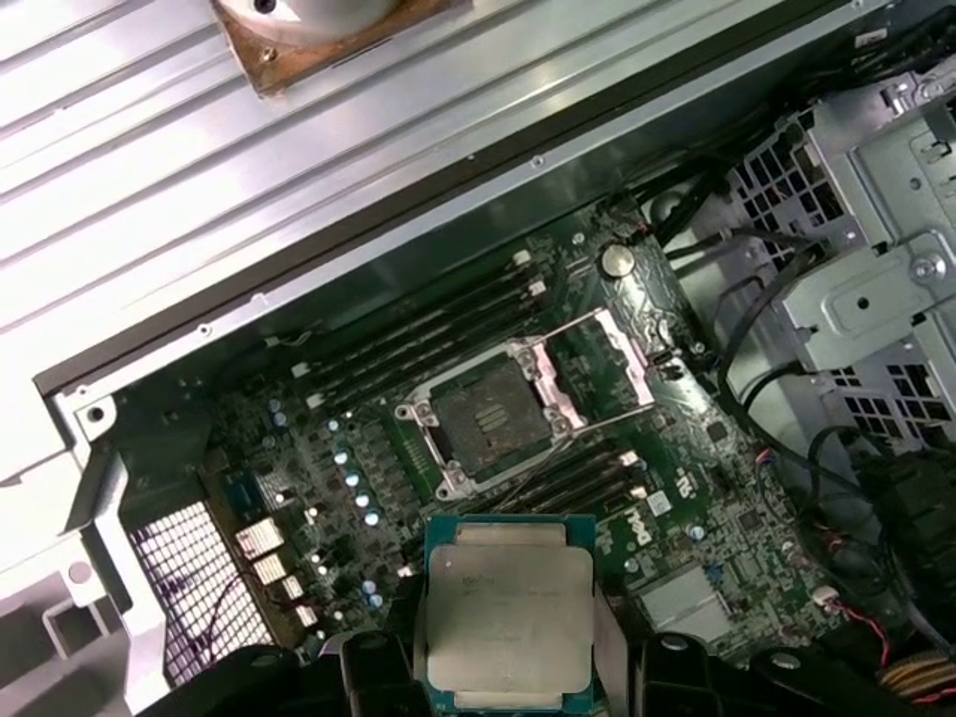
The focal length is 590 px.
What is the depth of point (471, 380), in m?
0.364
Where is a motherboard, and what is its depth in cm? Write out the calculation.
Position in the image: (532, 381)
Opposite edges: (270, 601), (724, 413)
Apparent span = √((724 - 270)² + (601 - 413)²) = 491 px
Real span ≈ 29.5 cm
Depth = focal length × real span / apparent span = 590 × 29.5 / 491 = 35.4 cm
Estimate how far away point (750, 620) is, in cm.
36.3
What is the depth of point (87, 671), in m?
0.372
